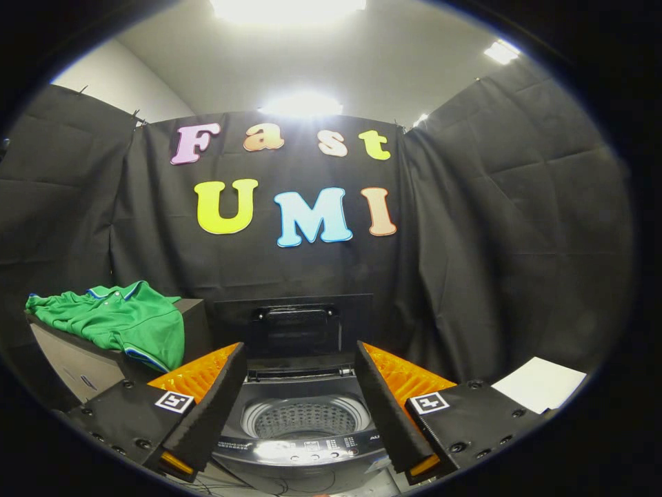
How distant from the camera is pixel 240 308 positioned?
43.0 cm

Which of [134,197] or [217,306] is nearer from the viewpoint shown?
[217,306]

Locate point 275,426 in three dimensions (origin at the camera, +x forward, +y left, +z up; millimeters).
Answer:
(374, 122, -503)

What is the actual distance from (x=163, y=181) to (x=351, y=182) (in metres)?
1.00

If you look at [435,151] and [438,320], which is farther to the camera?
[435,151]

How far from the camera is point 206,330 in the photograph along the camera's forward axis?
1.358 ft

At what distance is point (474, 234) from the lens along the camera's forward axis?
847 millimetres

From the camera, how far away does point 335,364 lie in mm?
492

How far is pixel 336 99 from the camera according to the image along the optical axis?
7.103 ft

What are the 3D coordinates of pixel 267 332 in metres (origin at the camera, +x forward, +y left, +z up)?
(0.443, 0.135, -0.208)

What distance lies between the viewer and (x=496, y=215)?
73.0 centimetres

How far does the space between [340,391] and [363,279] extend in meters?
0.68

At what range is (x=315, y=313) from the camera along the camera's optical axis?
0.45 metres

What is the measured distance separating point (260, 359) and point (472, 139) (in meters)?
1.28

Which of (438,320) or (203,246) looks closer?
(438,320)

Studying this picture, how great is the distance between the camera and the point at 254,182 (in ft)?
3.48

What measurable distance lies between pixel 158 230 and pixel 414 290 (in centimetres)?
135.8
